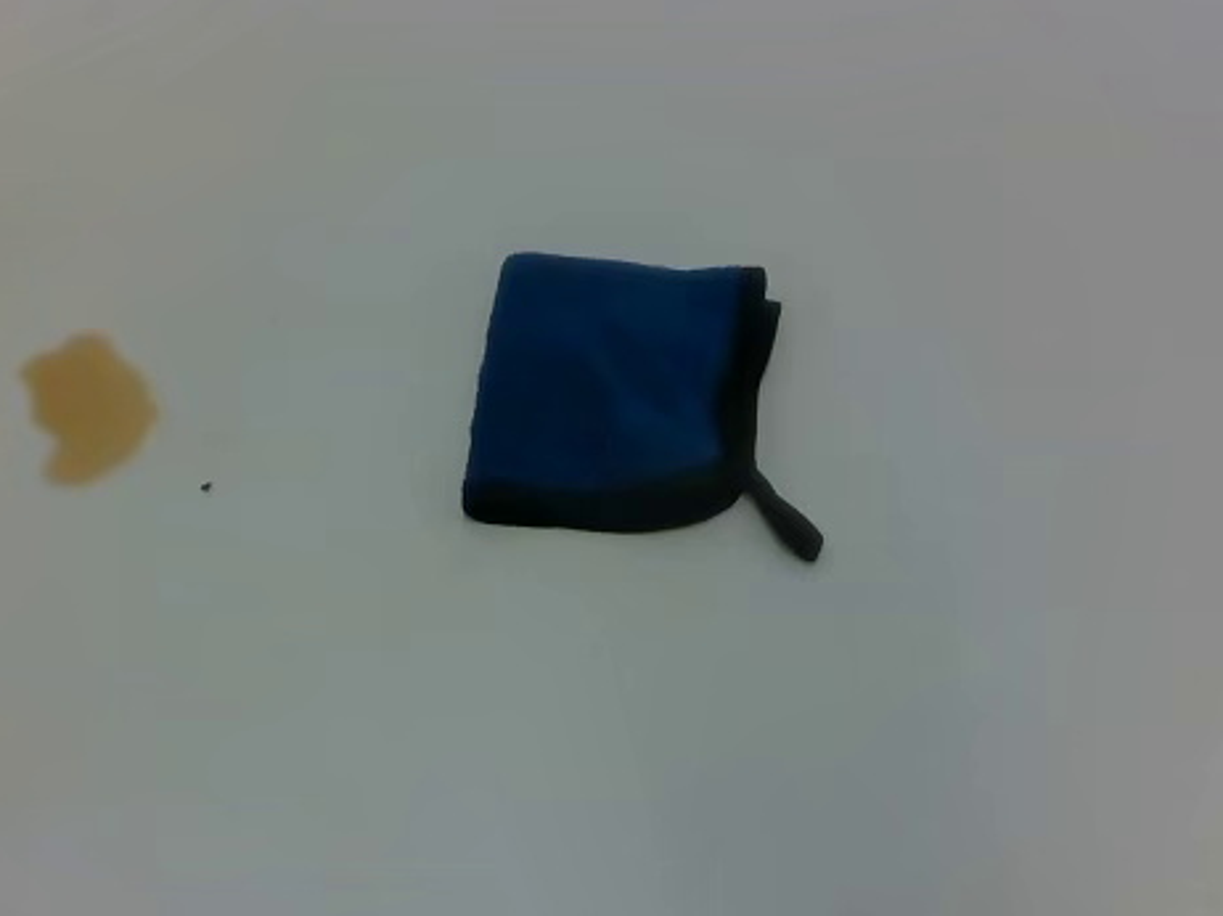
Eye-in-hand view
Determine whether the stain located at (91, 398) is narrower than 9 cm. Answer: Yes.
